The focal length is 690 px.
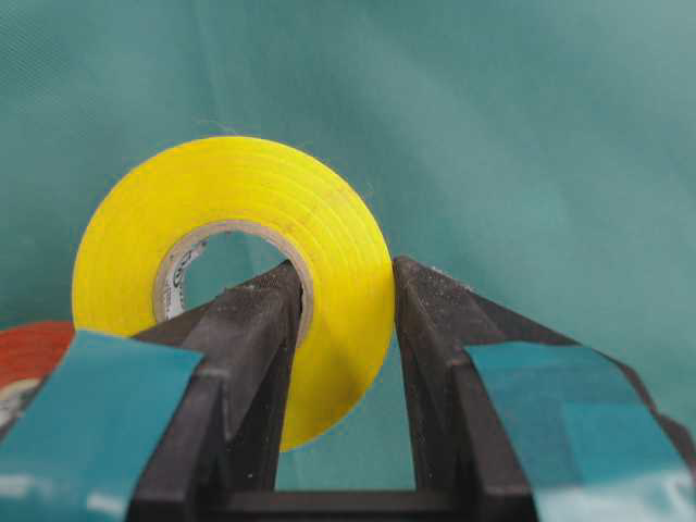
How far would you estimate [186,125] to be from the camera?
267mm

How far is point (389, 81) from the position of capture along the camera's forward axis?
0.264 m

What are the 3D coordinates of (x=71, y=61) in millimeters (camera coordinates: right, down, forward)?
(-103, -75, 266)

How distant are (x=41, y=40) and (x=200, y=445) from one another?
9.47 inches

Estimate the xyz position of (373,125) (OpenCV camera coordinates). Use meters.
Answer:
(0.014, -0.050, 0.265)

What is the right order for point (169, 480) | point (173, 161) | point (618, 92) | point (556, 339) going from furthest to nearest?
point (618, 92)
point (173, 161)
point (556, 339)
point (169, 480)

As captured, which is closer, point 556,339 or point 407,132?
point 556,339

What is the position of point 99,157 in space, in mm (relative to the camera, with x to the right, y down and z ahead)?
(-92, -39, 268)

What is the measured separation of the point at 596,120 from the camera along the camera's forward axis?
26.3 cm

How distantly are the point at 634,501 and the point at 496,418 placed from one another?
0.060 feet

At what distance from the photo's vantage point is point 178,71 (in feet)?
0.871

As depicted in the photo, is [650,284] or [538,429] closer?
[538,429]

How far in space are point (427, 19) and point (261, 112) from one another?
0.072m

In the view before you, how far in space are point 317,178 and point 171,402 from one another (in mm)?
74

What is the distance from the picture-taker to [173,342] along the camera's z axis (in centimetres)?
10.3

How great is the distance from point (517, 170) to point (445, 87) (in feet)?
0.137

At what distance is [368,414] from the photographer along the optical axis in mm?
272

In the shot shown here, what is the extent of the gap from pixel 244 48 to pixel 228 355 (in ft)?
0.647

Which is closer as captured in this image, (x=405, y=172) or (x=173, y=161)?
(x=173, y=161)

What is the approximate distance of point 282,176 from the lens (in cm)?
14.1

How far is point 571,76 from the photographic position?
262 millimetres

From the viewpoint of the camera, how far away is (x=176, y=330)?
110 millimetres

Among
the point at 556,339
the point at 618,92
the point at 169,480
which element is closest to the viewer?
the point at 169,480
